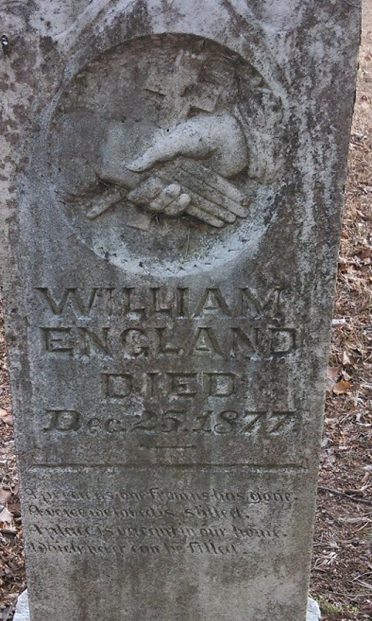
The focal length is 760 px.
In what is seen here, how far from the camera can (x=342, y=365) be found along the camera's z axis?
4599 mm

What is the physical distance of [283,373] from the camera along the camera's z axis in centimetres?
207

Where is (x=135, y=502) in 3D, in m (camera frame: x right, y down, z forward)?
(-0.15, 0.57, 2.22)

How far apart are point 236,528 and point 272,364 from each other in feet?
1.78

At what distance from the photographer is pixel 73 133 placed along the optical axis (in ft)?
5.97

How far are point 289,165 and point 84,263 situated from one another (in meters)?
0.56

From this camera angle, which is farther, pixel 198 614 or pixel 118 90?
pixel 198 614

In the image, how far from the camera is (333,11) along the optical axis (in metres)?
1.74

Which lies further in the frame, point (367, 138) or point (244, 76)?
point (367, 138)

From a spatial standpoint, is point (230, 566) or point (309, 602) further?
point (309, 602)

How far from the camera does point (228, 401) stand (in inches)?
82.5

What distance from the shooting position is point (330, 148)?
1847 mm

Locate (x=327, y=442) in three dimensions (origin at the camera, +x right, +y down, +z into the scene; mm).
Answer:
(747, 695, 4004)

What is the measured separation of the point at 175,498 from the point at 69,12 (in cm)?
134

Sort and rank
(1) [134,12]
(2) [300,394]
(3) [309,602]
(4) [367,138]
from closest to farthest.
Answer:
(1) [134,12], (2) [300,394], (3) [309,602], (4) [367,138]

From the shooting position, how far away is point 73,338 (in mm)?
2012

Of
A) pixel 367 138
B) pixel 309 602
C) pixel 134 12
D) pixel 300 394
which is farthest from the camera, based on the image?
pixel 367 138

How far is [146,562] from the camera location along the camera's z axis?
2288 mm

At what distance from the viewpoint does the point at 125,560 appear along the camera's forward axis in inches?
89.8

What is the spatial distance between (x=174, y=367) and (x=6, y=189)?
64cm

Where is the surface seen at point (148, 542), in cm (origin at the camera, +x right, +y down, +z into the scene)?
(-11, 70, 227)

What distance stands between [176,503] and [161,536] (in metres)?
0.13

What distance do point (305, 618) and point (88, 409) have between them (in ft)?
3.20
